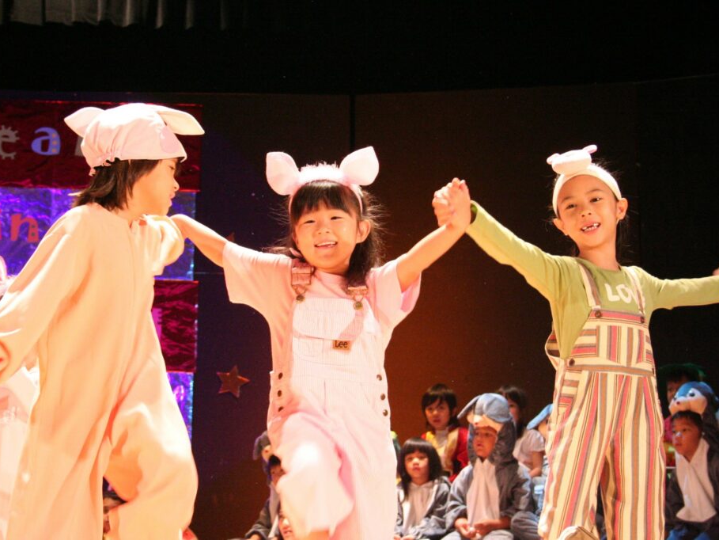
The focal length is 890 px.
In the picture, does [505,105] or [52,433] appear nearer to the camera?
[52,433]

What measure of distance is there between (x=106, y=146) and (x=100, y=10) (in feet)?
9.56

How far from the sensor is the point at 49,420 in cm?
233

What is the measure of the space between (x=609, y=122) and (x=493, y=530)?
105 inches

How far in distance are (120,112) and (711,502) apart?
3494 millimetres

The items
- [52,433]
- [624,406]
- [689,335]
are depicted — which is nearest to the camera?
[52,433]

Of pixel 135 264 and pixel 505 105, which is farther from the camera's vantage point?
pixel 505 105

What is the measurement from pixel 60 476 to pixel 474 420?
2814 mm

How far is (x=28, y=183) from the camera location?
19.5 feet

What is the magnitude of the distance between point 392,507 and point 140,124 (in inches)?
53.0

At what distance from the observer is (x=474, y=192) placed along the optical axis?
5811 mm

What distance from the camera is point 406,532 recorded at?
471 centimetres

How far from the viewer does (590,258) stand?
10.7 feet

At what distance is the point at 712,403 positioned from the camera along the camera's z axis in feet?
15.6

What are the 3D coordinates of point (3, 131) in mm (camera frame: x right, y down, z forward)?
(-2375, -926, 5919)

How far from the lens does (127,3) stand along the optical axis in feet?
17.0

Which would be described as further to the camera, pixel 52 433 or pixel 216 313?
pixel 216 313

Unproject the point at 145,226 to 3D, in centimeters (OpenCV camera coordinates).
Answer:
(-65, -13, 270)

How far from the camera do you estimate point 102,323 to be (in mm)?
2437

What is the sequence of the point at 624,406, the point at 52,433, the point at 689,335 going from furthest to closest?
the point at 689,335 > the point at 624,406 > the point at 52,433

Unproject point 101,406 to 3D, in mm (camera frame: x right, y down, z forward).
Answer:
(-692, 366, 2386)

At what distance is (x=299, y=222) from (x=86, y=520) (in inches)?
43.3

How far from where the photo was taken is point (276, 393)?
2.73 metres
